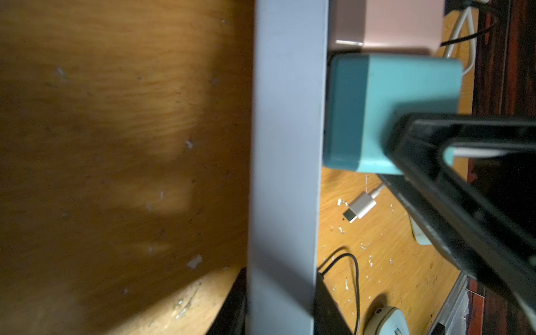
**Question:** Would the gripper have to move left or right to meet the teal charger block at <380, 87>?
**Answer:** right

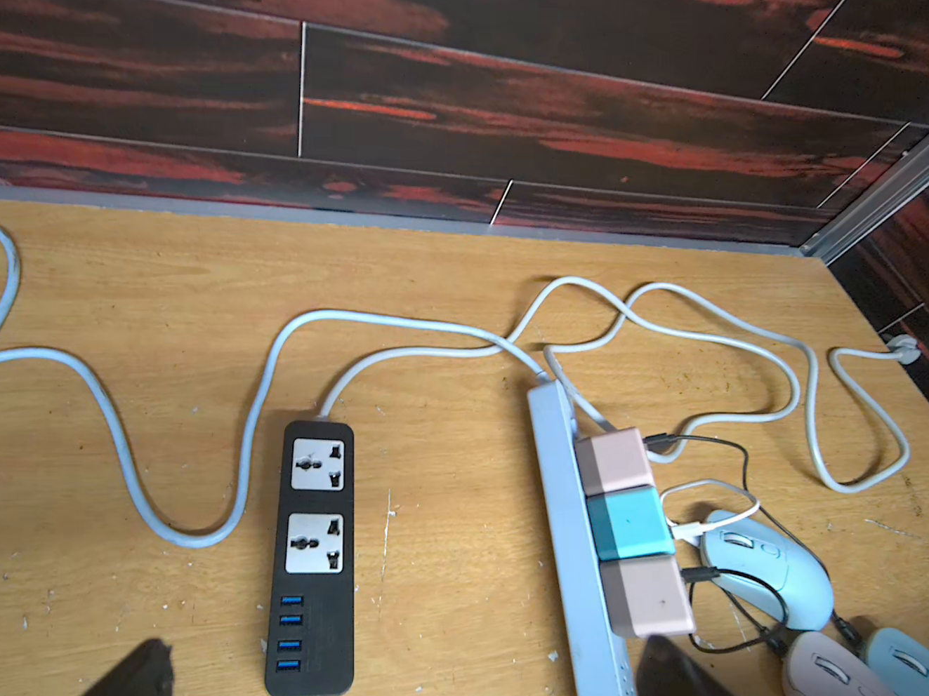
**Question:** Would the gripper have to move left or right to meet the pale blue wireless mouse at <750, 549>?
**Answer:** right

